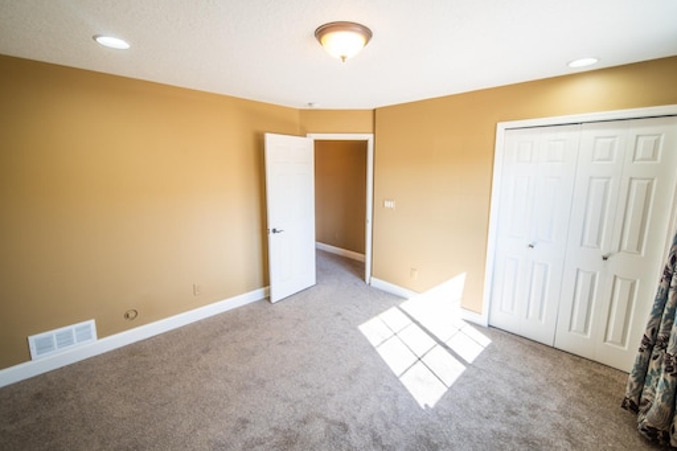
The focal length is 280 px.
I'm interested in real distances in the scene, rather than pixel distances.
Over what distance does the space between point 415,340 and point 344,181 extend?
132 inches

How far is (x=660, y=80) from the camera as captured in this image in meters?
1.88

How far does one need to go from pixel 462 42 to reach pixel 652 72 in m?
1.49

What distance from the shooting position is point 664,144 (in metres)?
1.94

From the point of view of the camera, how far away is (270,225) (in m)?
3.42

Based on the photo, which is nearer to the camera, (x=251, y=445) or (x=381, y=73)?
(x=251, y=445)

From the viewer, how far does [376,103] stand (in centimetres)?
338

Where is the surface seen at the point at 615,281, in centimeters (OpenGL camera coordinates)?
(229, -45, -226)

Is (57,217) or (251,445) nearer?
(251,445)

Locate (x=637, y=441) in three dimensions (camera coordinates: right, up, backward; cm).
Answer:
(187, -133, -174)

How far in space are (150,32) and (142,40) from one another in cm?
16

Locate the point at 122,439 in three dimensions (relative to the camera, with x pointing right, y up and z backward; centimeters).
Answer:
(-133, -132, -186)

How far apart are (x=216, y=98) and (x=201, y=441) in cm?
298

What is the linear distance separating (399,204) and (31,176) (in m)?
3.42

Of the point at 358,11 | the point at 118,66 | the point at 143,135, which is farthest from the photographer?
the point at 143,135

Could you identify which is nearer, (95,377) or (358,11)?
(358,11)

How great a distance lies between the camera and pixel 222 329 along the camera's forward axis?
3.04 meters

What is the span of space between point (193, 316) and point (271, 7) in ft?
9.96

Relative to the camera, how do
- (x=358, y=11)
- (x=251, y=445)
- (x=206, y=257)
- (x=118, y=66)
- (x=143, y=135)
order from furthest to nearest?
(x=206, y=257)
(x=143, y=135)
(x=118, y=66)
(x=251, y=445)
(x=358, y=11)

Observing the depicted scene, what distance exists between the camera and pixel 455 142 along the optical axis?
2.95 metres

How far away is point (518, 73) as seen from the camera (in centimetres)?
223

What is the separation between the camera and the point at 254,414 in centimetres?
202

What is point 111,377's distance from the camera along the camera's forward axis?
238 cm
